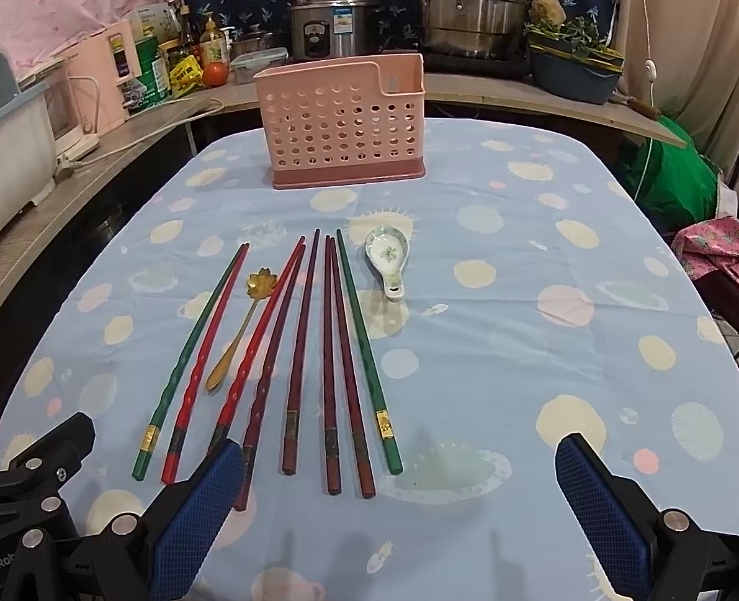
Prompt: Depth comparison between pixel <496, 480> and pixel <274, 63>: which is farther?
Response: Pixel <274, 63>

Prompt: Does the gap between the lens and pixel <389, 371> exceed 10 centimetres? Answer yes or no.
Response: Yes

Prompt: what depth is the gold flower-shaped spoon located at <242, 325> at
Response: Around 29.0 centimetres

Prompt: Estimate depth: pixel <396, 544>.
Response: Around 16.8 centimetres

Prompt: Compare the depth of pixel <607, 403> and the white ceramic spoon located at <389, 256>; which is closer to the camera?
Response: Pixel <607, 403>

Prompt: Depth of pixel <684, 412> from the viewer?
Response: Around 19.5 centimetres

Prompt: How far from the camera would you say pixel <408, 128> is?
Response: Around 40.8 centimetres

